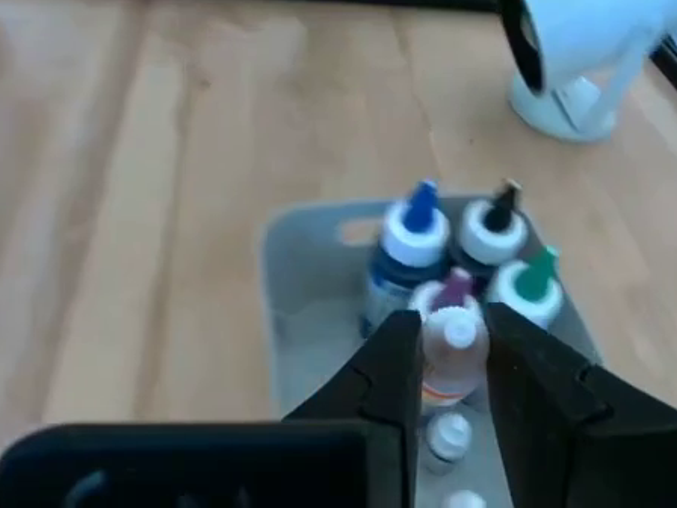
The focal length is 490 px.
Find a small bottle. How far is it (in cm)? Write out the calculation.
Pixel: (525, 288)
Opposite edges: (504, 266), (563, 296)
Size in the image = sqrt((563 - 504)**2 + (296 - 266)**2) = 66 px
Physical size ~ 2.7 cm
Depth = focal length * physical size / size in the image = 490 * 2.7 / 66 = 20.0 cm
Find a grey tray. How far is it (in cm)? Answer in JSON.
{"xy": [313, 265], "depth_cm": 26.1}
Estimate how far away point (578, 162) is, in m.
0.42
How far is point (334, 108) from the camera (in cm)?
41.5
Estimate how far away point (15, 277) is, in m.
0.27
